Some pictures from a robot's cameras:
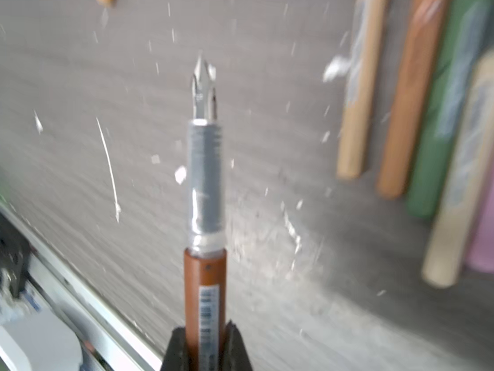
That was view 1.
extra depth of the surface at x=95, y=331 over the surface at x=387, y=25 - 0.104 meters
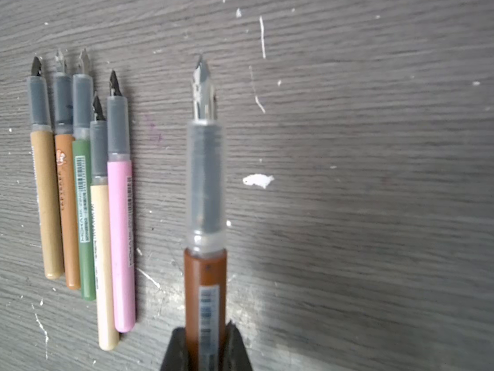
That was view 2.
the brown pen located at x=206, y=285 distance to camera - 0.077 meters
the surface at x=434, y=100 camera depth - 0.111 meters
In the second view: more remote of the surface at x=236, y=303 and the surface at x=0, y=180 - the surface at x=0, y=180
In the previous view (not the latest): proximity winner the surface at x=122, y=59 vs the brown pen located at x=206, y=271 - the brown pen located at x=206, y=271
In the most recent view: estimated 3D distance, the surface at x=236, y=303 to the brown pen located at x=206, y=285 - 0.063 meters
